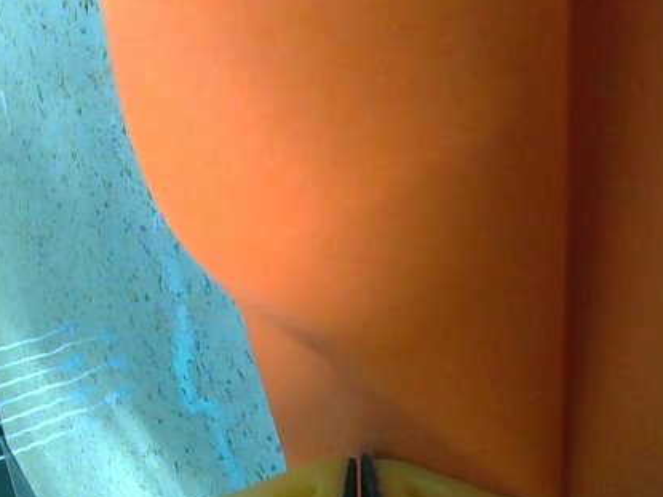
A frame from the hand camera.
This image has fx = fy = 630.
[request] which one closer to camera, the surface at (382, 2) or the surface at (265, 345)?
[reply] surface at (382, 2)
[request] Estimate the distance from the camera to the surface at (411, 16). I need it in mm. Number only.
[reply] 63
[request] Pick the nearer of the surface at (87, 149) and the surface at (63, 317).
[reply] surface at (87, 149)
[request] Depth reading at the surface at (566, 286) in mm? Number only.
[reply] 64
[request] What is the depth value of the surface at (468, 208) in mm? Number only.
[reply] 67
